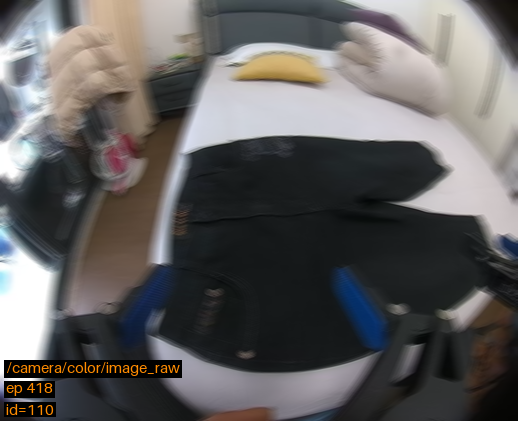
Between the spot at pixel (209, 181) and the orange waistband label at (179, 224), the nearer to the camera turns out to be the orange waistband label at (179, 224).
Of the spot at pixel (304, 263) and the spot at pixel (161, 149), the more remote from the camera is the spot at pixel (161, 149).
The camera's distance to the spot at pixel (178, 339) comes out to 0.195 meters.
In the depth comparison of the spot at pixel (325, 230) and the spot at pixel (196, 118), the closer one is the spot at pixel (325, 230).
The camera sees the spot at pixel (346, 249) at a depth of 0.286 meters.
